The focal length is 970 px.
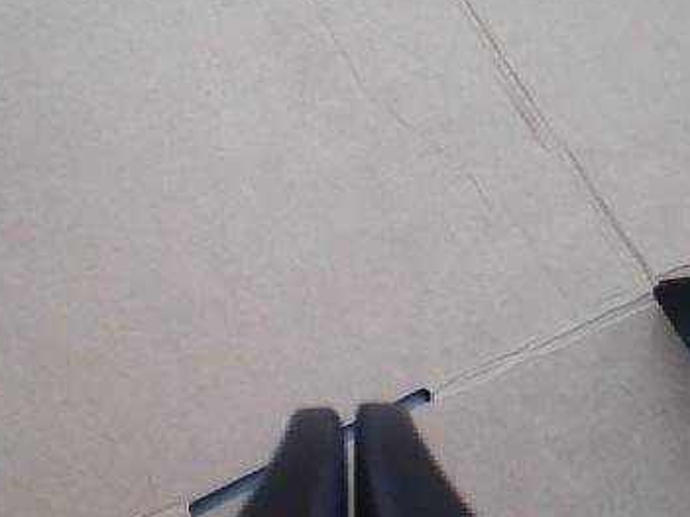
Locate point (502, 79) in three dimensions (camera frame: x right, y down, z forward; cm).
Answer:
(4.3, -4.9, 26.6)

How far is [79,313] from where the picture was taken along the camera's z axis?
0.775 ft

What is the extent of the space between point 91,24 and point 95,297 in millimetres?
79

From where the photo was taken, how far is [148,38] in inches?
10.38

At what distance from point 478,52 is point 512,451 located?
110 mm

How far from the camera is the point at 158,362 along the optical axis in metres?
0.233

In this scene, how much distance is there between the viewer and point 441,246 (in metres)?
0.248

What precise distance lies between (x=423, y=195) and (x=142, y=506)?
103mm

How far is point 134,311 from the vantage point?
237mm

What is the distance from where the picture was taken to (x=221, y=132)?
0.837ft

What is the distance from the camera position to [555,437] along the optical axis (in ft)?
0.764

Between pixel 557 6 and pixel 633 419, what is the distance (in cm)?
11.8

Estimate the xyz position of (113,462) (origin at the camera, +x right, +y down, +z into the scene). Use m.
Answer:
(-0.053, 0.047, 0.225)

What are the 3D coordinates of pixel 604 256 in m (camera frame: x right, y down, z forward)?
(0.066, -0.001, 0.250)

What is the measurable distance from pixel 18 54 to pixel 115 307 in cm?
7.7

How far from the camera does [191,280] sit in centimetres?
24.1

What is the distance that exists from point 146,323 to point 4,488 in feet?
0.157

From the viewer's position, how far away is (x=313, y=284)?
0.795 ft
